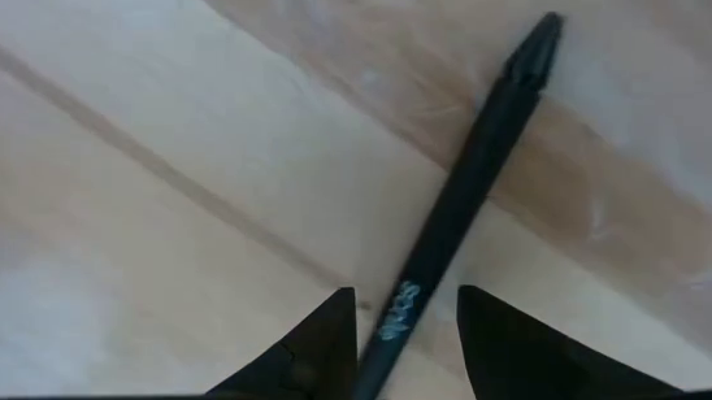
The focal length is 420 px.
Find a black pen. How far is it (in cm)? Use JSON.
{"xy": [464, 211], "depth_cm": 10.1}
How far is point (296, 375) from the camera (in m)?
0.062
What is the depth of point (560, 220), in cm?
10.1
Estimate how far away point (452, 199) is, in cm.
10.0
